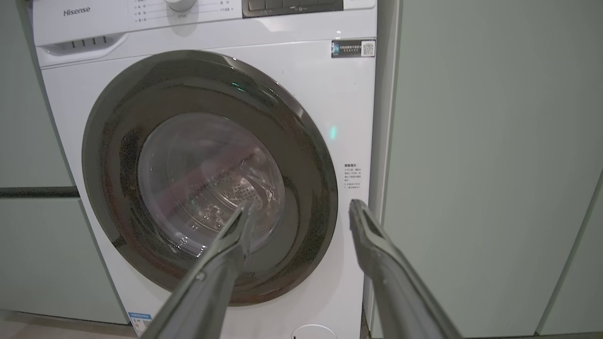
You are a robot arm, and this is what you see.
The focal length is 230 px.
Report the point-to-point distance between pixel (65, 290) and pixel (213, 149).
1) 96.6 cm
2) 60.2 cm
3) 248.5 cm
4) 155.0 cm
2
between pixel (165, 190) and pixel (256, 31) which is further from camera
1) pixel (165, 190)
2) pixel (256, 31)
1
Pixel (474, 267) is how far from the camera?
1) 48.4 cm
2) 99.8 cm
1
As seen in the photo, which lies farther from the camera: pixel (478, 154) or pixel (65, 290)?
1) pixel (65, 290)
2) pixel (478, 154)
1
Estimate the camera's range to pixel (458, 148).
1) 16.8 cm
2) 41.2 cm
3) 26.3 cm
2
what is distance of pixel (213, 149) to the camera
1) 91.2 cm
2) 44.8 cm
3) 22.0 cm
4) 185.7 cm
2
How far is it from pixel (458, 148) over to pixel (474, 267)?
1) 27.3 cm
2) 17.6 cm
1
